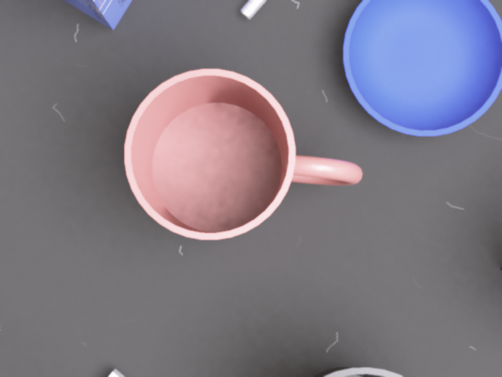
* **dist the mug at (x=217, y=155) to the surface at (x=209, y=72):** 10.1 centimeters
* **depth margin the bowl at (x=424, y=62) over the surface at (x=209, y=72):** 9.7 centimeters
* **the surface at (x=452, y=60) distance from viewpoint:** 53.6 centimeters
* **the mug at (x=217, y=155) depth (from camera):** 53.3 centimeters
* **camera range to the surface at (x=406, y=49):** 53.6 centimeters
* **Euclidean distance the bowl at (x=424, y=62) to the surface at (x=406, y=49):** 1.3 centimeters
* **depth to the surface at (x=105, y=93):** 53.9 centimeters
